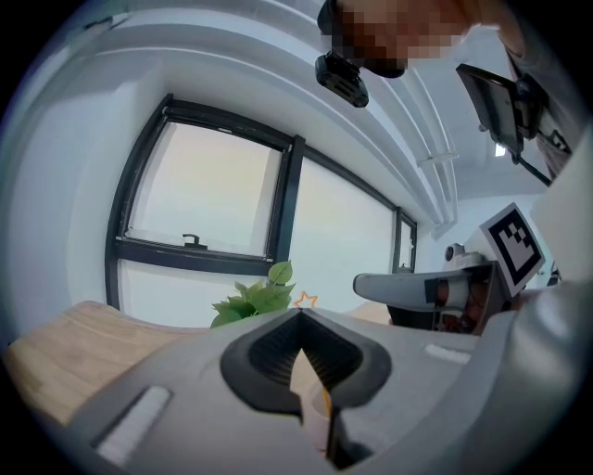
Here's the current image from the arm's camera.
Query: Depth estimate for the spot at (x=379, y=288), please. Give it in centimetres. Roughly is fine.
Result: About 12 centimetres.
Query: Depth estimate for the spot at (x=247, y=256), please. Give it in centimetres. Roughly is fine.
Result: About 72 centimetres.
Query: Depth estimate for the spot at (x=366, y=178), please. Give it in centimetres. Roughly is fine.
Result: About 119 centimetres.
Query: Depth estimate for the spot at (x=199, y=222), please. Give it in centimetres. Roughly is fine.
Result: About 62 centimetres.
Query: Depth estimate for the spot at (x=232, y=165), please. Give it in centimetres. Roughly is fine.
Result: About 69 centimetres.
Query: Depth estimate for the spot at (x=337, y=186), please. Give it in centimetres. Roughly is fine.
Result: About 110 centimetres.
